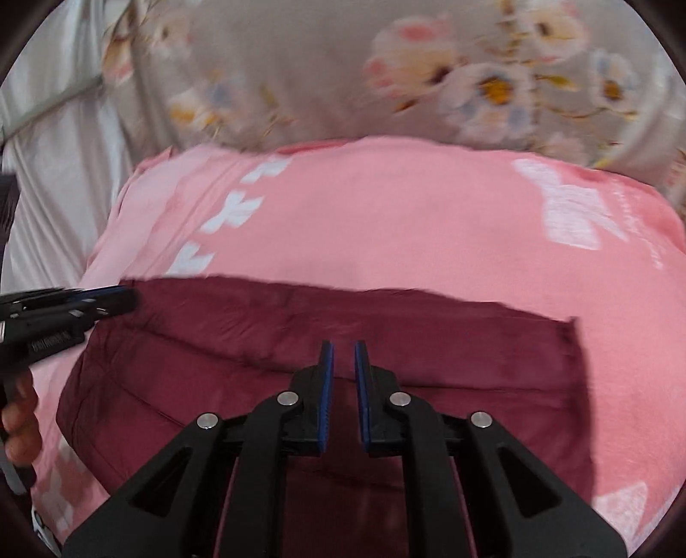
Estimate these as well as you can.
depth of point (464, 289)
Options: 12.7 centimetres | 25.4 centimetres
25.4 centimetres

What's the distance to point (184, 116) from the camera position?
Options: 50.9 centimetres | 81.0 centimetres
50.9 centimetres

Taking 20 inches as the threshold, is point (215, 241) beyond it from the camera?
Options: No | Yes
No

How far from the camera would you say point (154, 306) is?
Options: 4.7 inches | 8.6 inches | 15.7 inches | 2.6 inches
8.6 inches

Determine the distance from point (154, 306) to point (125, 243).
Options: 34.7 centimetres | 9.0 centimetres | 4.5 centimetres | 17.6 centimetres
34.7 centimetres

